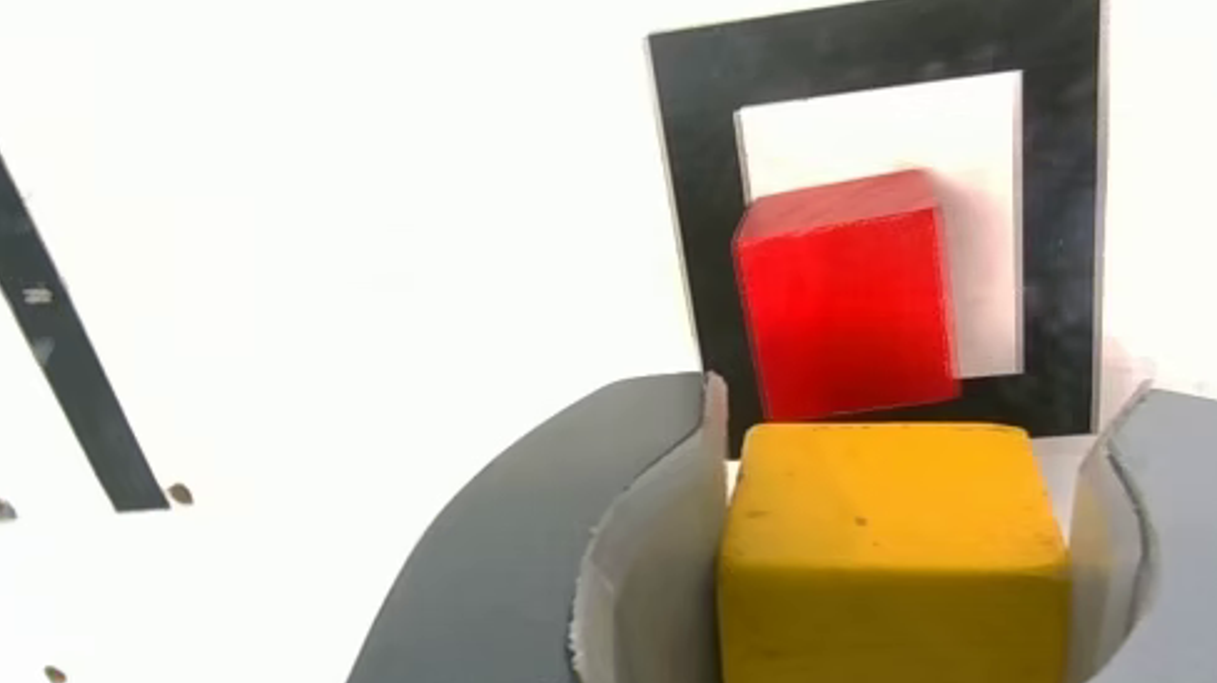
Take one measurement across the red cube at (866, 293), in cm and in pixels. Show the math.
True span ≈ 4.1 cm
Opposite edges: (743, 310), (946, 283)
Span in pixels = √((946 − 743)² + (310 − 283)²) = 205 px
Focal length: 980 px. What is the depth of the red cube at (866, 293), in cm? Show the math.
Depth = focal length × true span ÷ span in pixels = 980 × 4.1 ÷ 205 = 19.6 cm
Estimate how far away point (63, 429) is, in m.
0.28
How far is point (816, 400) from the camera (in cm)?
20.8
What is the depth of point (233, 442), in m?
0.28
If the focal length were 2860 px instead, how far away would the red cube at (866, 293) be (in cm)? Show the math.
Depth = focal length × true span ÷ span in pixels = 2860 × 4.1 ÷ 205 = 57.2 cm
